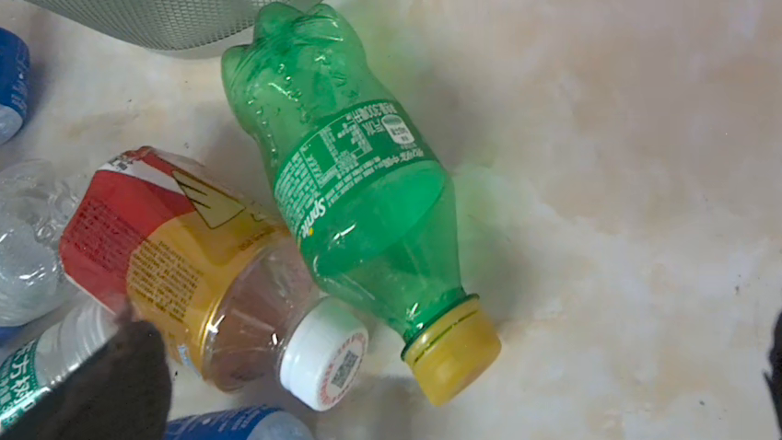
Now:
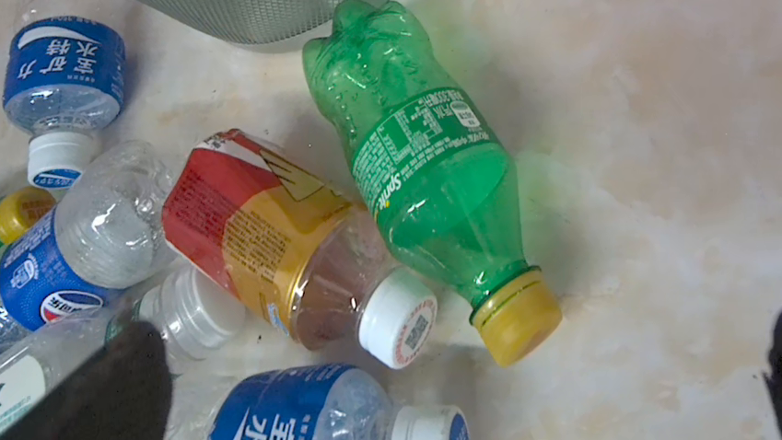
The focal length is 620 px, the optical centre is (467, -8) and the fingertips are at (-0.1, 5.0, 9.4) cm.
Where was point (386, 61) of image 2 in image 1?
[315, 69]
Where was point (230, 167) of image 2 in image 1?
[138, 191]
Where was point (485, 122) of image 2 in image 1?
[420, 137]
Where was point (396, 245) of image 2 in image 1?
[321, 275]
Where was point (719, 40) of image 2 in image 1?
[666, 44]
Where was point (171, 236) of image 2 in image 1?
[71, 269]
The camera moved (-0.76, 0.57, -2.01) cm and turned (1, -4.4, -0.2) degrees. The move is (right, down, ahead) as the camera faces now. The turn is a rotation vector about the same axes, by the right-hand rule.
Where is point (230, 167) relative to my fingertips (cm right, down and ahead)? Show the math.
Match in image 1: (138, 191)
Lens distortion: small
With the camera's turn undone = (138, 191) rotated by (-1, 4.4, 0.2) degrees = (194, 194)
Shift in x = 194 - 230 = -36 px
Pixels from centre = 194 - 467 = -273 px
Depth = (focal length * move right - pixels from centre * move ahead) / shift = (620 * (-0.76) - (-273) * (-2.01)) / (-36) = (-471.2 - 548.73) / (-36) = -1019.93 / (-36) = 28.3 cm
Right of the camera ≈ -10.8 cm
Down from the camera ≈ 7.5 cm
Offset = (right, down, depth) - fingertips = (-10.8, 7.5, 28.3) - (-0.1, 5.0, 9.4) = (-10.7, 2.5, 18.9) cm
Would closing now pinch that exact spot? no
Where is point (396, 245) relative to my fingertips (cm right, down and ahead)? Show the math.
Match in image 1: (321, 275)
Lens distortion: small
With the camera's turn undone = (321, 275) rotated by (-1, 4.4, 0.2) degrees = (368, 283)
Shift in y = 283 - 245 = 38 px
Pixels from centre = 283 - (-8) = 291 px
Depth = (focal length * move down - pixels from centre * move ahead) / shift = (620 * 0.57 - 291 * (-2.01)) / 38 = (353.4 - (-584.91)) / 38 = 938.31 / 38 = 24.7 cm
Right of the camera ≈ -2.8 cm
Down from the camera ≈ 9.4 cm
Offset = (right, down, depth) - fingertips = (-2.8, 9.4, 24.7) - (-0.1, 5.0, 9.4) = (-2.7, 4.4, 15.3) cm
Would closing now pinch that exact spot? no
